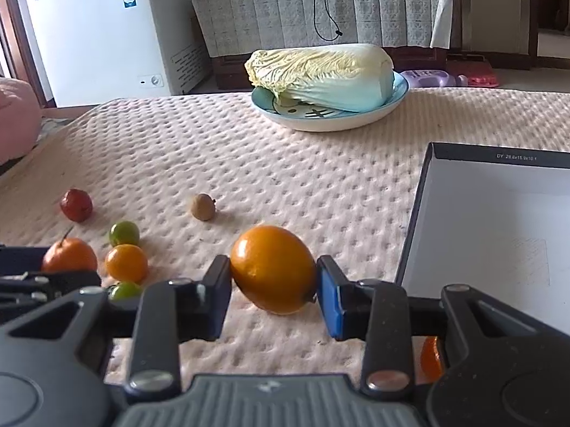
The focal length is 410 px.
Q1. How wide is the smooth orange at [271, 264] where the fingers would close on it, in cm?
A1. Best guess: 3.2 cm.

